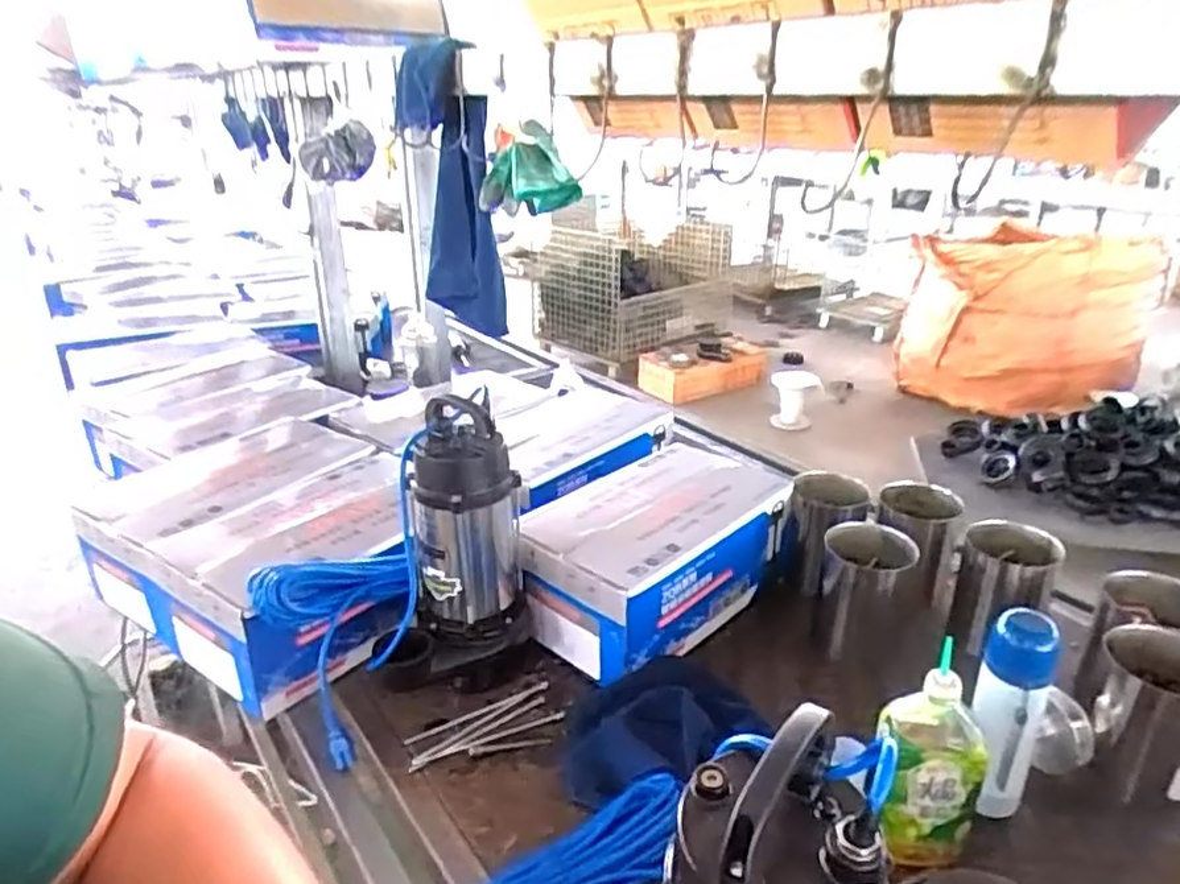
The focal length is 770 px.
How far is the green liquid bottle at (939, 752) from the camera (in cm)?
77.6
